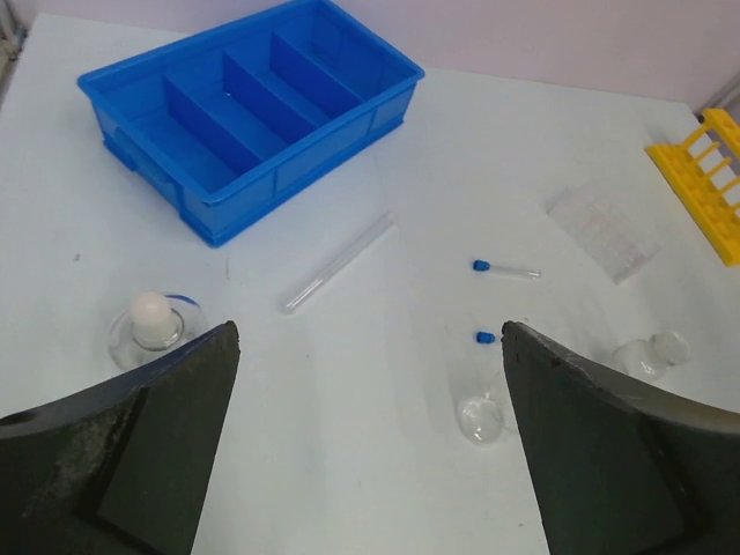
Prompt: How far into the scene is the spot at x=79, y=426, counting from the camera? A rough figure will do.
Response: Approx. 0.07 meters.

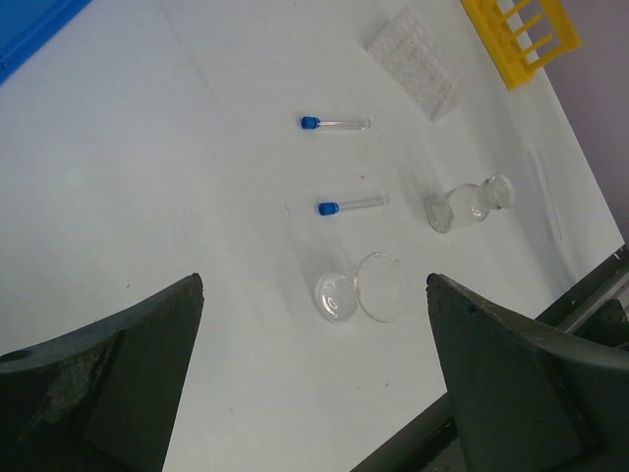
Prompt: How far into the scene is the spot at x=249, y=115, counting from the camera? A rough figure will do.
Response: Approx. 0.37 meters.

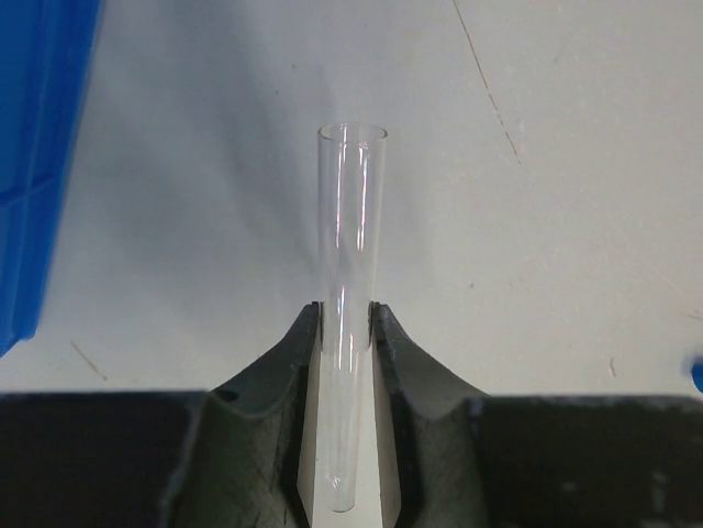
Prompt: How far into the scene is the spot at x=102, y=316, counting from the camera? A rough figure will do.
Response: Approx. 0.18 meters.

